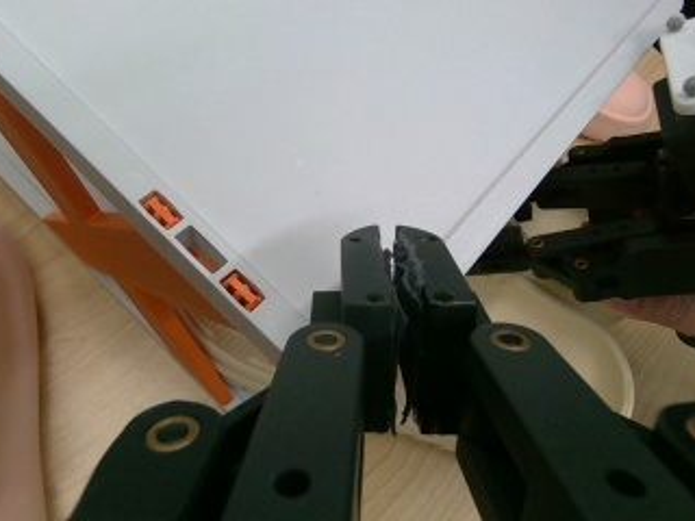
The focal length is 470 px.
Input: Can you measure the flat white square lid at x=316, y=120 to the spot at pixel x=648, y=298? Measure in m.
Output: 0.176 m
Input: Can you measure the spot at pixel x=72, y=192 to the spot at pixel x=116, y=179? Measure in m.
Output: 0.075 m
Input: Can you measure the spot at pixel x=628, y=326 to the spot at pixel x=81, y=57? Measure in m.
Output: 0.368 m
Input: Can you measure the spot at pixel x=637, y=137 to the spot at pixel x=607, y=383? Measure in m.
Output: 0.173 m
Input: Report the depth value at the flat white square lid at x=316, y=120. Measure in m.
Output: 0.129 m
